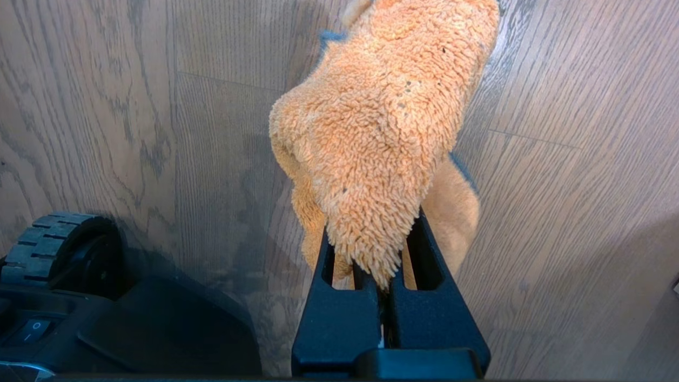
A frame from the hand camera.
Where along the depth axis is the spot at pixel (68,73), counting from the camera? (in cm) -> Its depth is about 41.3 cm.
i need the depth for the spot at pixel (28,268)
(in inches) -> Looks like 14.8 in.
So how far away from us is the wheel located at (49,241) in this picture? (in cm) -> 39.1 cm, roughly.
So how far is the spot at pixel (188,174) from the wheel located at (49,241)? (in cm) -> Best guess: 16.9 cm.
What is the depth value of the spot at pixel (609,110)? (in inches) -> Its depth is about 16.6 in.
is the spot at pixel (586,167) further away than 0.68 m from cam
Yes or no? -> no
